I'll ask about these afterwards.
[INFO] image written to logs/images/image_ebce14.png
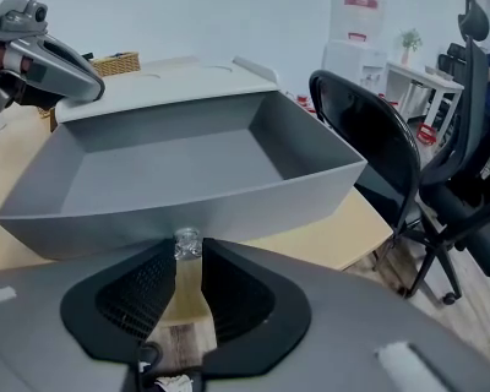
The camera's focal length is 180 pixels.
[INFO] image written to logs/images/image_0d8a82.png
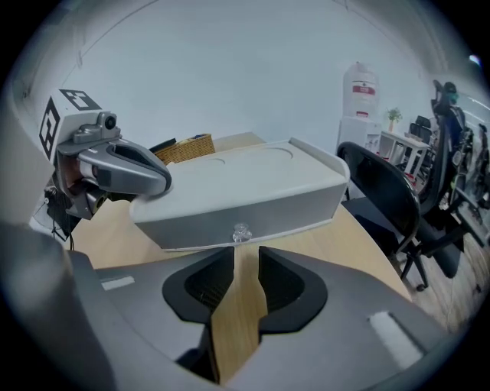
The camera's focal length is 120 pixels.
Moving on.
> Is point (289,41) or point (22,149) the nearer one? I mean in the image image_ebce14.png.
point (22,149)
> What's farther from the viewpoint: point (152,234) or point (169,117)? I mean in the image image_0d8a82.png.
point (169,117)
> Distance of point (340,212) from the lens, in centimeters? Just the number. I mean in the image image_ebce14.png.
17.0
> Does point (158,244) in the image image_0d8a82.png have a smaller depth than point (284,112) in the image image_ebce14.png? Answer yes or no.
Yes.
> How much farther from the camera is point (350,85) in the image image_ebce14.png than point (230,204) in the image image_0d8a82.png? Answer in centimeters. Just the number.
25.8
